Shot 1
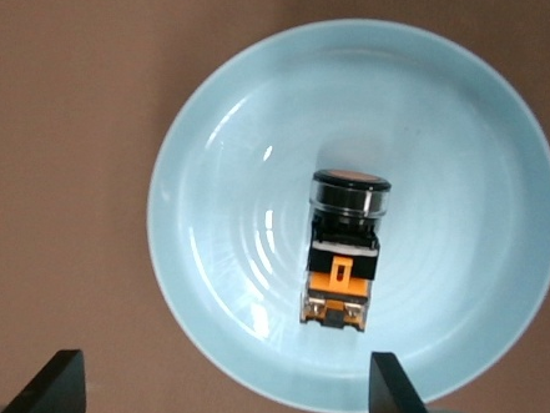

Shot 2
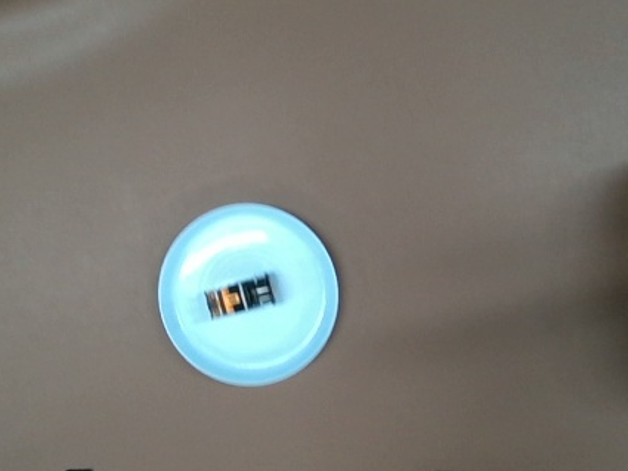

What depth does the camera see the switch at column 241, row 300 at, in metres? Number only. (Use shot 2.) 0.591
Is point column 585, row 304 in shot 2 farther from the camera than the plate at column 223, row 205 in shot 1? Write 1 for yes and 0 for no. 1
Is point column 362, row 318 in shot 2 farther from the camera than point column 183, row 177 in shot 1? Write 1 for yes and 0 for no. 1
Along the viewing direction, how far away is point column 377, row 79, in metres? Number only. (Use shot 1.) 0.220
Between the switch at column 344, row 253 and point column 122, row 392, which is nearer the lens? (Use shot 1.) switch at column 344, row 253
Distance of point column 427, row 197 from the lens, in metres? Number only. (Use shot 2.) 0.598
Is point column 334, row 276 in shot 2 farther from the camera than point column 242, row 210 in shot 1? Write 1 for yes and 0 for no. 1
